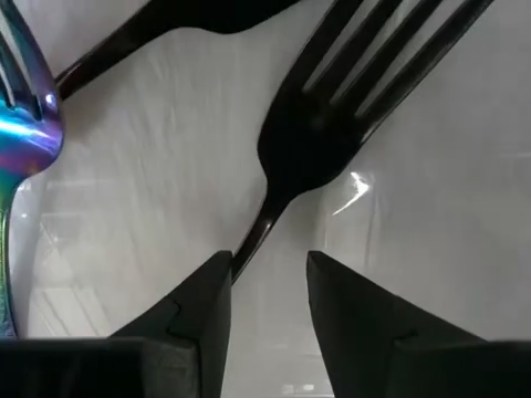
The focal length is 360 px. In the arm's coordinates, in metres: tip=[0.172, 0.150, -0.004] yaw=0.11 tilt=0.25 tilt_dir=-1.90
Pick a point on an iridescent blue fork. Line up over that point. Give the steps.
Iridescent blue fork: pixel (7, 144)
Where the gripper would land: (271, 259)
Gap right in the picture ≈ -0.064 m
Gap up in the picture ≈ 0.041 m
Picture right, in the arm's axes = (cos(yaw), sin(yaw)) = (cos(0.11), sin(0.11)) = (0.994, 0.110)
Picture up, in the arm's axes = (-sin(yaw), cos(yaw)) = (-0.110, 0.994)
Move = gap right × picture right + gap up × picture up = -0.064 × (0.994, 0.110) + 0.041 × (-0.110, 0.994) = (-0.068, 0.034) m
New position = tip + move = (0.172, 0.150) + (-0.068, 0.034) = (0.104, 0.184) m
Length of the move = √((-0.068)² + 0.034²) = 0.076 m
Lined up already (within 0.02 m)? 0.076 ≥ 0.02, so no
